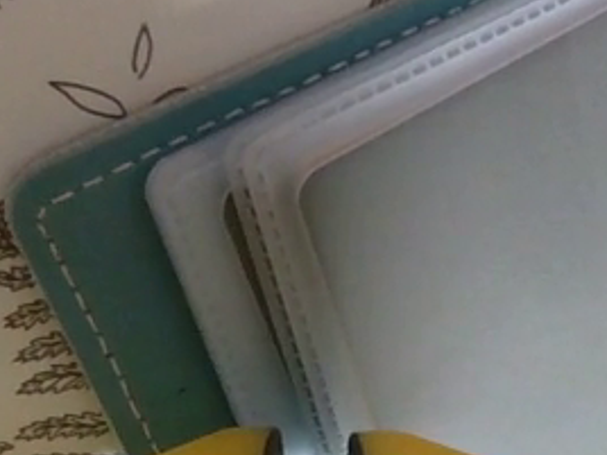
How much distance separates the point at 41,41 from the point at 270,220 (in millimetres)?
27

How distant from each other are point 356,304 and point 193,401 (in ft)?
0.066

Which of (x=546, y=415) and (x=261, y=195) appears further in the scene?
(x=546, y=415)

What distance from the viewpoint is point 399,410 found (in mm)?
104

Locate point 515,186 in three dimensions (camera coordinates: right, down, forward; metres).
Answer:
(0.024, -0.005, 0.101)

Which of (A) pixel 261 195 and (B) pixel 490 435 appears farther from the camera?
(B) pixel 490 435

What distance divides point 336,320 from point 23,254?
3.3 cm

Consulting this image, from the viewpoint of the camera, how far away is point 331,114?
8.7 centimetres

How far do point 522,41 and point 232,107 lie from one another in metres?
0.032

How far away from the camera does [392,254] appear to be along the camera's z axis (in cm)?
9.6

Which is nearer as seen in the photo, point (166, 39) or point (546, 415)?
point (166, 39)

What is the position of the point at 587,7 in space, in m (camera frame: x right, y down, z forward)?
(0.032, -0.024, 0.096)

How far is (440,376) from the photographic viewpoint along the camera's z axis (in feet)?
0.346

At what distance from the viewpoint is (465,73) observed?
0.301 ft

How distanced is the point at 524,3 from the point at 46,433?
6.9 centimetres

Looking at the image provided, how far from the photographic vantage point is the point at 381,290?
97 millimetres

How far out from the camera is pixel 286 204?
8.8 cm

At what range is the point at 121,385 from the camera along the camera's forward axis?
0.094 metres

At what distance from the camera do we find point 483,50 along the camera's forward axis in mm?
92

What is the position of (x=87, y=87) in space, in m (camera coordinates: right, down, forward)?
(-0.021, -0.013, 0.083)
